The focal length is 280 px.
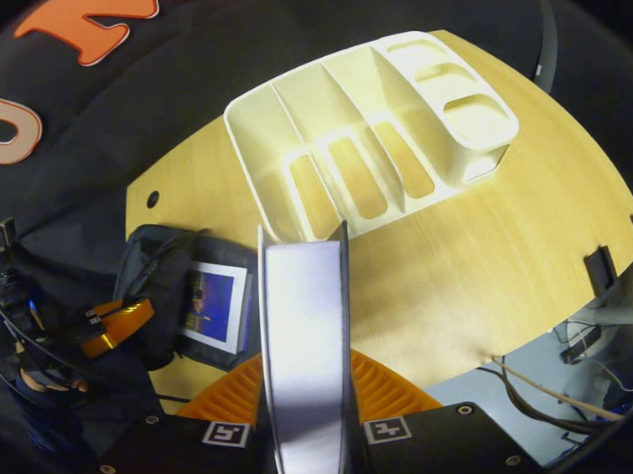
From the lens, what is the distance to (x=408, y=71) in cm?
27.3

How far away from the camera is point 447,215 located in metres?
0.382

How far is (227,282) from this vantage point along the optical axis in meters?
0.427

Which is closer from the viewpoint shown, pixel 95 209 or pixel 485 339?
pixel 485 339

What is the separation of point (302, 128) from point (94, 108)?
18.44 inches

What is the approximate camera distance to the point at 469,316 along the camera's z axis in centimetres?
33.1

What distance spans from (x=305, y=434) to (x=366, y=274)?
1.072ft

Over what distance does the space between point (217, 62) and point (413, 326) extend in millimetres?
658

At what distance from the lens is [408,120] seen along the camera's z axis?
1.201 ft

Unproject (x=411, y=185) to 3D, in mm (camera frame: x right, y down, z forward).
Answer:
(154, -95, 410)

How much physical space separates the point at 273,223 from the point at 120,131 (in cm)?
52.2

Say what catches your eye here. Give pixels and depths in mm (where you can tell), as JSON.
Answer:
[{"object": "rack", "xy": [372, 134]}, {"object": "pale grey-white cover", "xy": [303, 352], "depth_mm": 91}, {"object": "schoolbag", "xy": [171, 285], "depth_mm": 388}]

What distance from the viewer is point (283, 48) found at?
0.440 m

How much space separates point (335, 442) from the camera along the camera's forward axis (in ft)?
0.264

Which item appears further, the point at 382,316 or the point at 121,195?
the point at 121,195

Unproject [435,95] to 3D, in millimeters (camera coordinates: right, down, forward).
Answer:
(150, -197, 266)

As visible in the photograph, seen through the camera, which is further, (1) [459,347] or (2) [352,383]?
(1) [459,347]

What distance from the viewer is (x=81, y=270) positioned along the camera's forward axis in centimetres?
74.9
